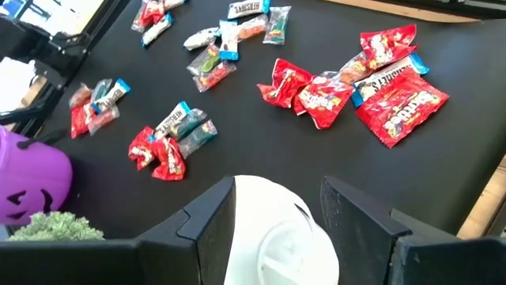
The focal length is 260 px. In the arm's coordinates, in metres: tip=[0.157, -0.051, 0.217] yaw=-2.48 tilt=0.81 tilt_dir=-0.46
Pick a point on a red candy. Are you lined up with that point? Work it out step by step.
Red candy: at (405, 102)
Going straight down, the gripper lands at: (346, 217)
Error right in the picture: about 0.084 m
Error up in the picture: about 0.127 m
Picture right, in the arm's axes = (cos(yaw), sin(yaw)) = (cos(-2.48), sin(-2.48)) = (-0.789, -0.614)
Picture up, in the arm's axes = (-sin(yaw), cos(yaw)) = (0.614, -0.789)
Move = error right * picture right + error up * picture up = 0.084 * (-0.789, -0.614) + 0.127 * (0.614, -0.789) = (0.012, -0.152) m
Goal = tip + move = (0.157, -0.051) + (0.012, -0.152) = (0.169, -0.203) m
Length of the move = sqrt(0.012^2 + (-0.152)^2) = 0.152 m
Lined up (within 0.02 m)? 0.152 >= 0.02, so no
